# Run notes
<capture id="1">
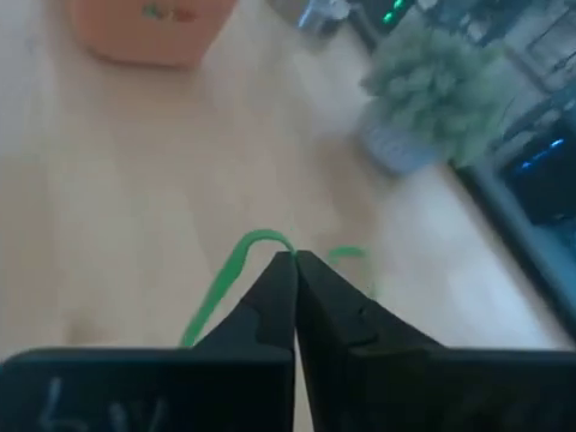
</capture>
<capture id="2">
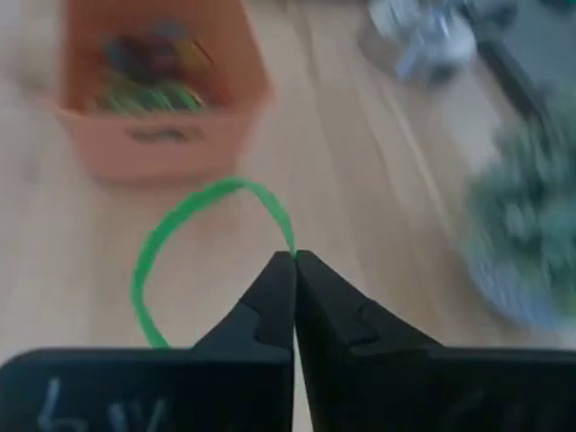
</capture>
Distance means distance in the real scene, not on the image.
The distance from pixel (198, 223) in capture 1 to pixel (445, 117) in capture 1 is 24.7 cm.
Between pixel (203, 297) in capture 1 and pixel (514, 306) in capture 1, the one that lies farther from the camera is pixel (514, 306) in capture 1.
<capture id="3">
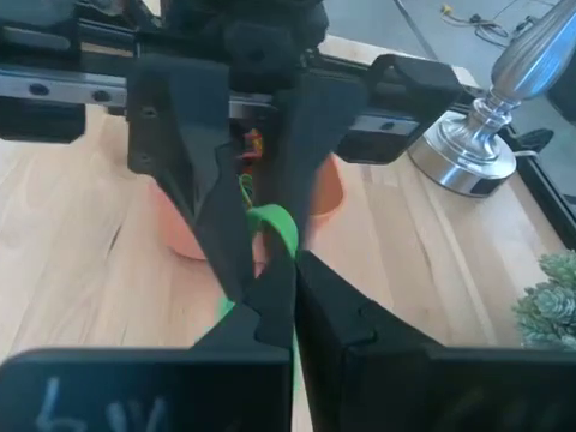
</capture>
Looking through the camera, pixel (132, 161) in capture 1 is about 28.4 cm away.
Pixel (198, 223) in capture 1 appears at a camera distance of 28.4 cm.
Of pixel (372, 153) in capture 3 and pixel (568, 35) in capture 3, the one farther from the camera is pixel (568, 35) in capture 3.
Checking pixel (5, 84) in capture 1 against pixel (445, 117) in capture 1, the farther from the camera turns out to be pixel (445, 117) in capture 1.
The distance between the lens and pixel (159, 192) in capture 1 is 28.1 cm.
